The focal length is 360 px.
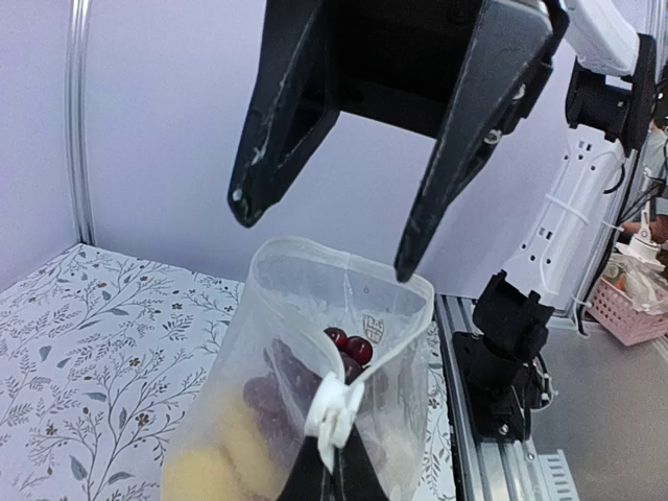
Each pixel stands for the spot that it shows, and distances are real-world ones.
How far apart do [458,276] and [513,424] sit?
30.3cm

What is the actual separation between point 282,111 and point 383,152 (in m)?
0.470

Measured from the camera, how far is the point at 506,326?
1.115 ft

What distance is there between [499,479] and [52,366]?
524 millimetres

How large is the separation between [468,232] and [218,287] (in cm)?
42.1

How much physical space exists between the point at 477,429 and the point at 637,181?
19.18 inches

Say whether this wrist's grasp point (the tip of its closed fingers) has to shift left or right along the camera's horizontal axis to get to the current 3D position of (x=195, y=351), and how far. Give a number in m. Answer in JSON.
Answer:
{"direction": "left", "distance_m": 0.171}

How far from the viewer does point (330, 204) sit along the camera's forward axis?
1.877 ft

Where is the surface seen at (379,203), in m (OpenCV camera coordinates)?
(0.077, -0.069, 0.563)

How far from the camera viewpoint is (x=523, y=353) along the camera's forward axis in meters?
0.336

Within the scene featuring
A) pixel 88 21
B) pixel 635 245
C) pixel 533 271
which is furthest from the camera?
pixel 635 245

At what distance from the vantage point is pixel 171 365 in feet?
1.254

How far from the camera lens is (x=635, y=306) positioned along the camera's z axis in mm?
459

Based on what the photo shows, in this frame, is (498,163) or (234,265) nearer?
(498,163)

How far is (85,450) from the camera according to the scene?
249mm

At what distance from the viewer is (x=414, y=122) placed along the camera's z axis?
13.3 centimetres

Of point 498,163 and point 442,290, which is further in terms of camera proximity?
point 442,290

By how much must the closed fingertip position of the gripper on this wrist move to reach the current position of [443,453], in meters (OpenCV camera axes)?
(0.117, 0.165, 0.223)

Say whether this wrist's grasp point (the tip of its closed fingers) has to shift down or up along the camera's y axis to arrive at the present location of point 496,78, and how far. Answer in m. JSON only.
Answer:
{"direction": "up", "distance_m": 0.092}

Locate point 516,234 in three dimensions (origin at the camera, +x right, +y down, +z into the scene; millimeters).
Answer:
(321, -20, 561)

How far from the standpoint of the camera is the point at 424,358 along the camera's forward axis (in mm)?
426

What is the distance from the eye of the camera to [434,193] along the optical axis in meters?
0.074

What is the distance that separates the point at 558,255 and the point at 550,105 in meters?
0.305

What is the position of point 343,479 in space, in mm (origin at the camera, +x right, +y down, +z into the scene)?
(3, 48, 62)

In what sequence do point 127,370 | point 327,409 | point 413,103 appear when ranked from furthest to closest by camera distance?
1. point 127,370
2. point 413,103
3. point 327,409

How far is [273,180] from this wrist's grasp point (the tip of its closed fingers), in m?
0.071

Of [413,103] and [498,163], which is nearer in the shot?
[413,103]
